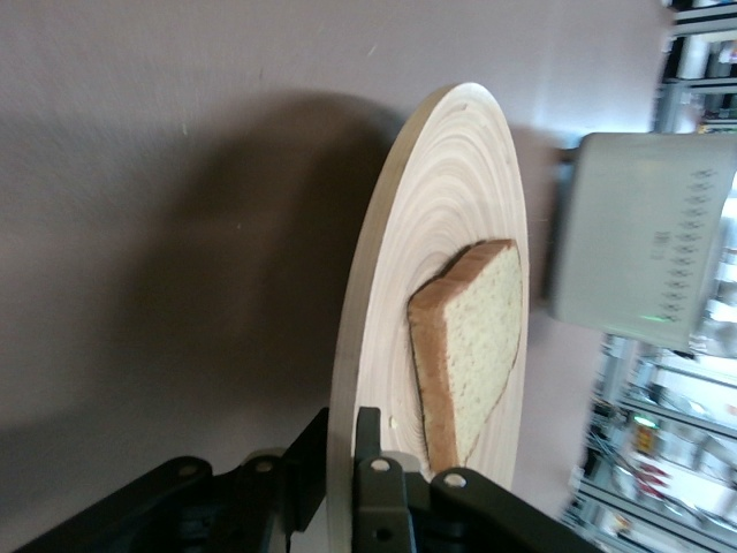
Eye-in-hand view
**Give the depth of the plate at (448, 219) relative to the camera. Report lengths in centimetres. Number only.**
23.8

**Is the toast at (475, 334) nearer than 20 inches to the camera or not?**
Yes

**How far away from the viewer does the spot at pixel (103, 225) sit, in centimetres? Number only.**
14.3

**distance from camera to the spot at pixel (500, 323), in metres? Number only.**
0.283

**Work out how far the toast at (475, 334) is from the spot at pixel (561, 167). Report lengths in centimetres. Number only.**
36.6

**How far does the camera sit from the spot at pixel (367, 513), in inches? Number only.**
3.6

